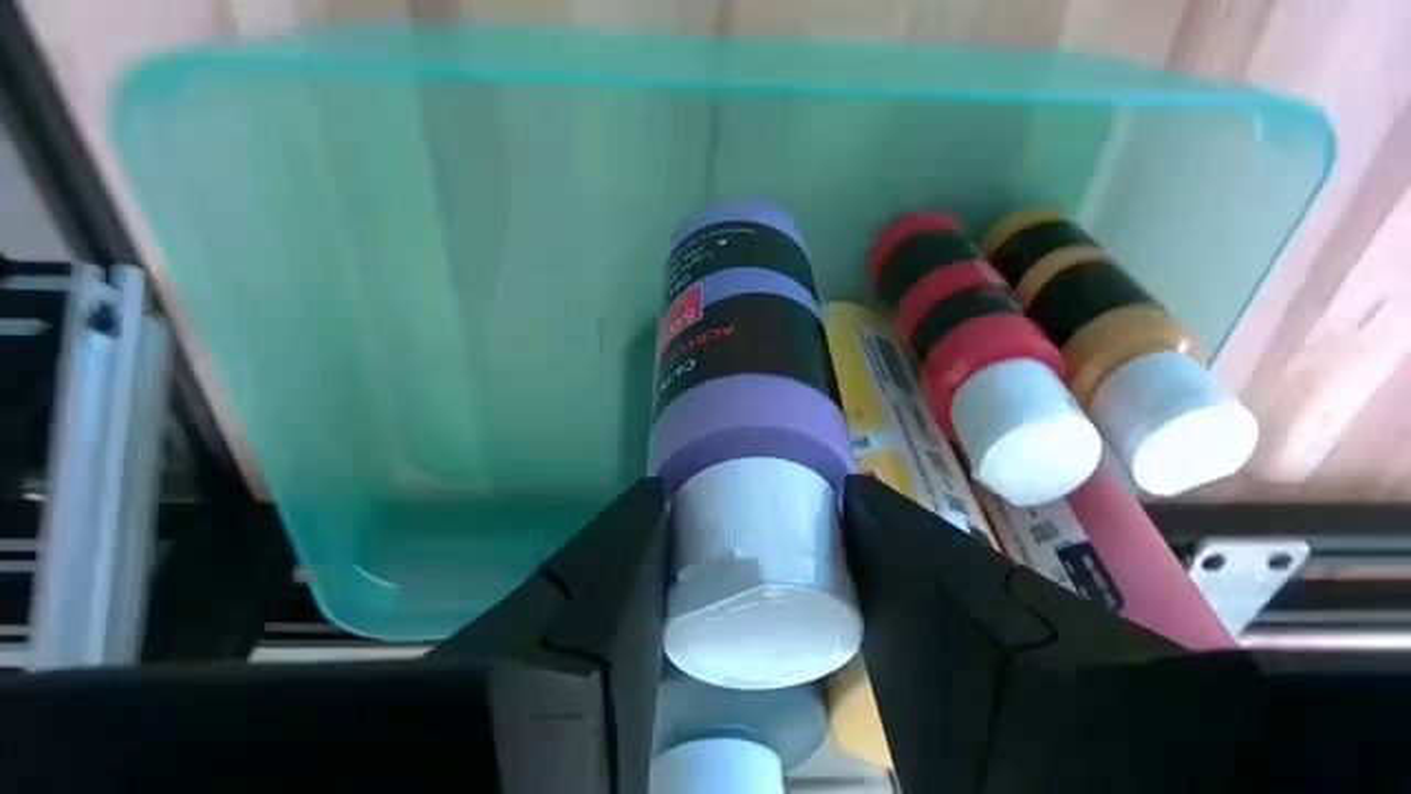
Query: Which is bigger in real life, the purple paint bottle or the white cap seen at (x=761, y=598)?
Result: the purple paint bottle
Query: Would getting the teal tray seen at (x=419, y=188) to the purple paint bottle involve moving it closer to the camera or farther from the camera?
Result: closer
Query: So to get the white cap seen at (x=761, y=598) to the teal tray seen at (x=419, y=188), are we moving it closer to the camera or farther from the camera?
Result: farther
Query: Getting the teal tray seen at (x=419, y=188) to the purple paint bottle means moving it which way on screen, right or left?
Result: right
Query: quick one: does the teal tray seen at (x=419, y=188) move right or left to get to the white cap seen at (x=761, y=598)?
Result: right
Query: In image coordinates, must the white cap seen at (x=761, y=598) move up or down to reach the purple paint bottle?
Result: up
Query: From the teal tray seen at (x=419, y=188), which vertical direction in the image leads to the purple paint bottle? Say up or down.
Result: down
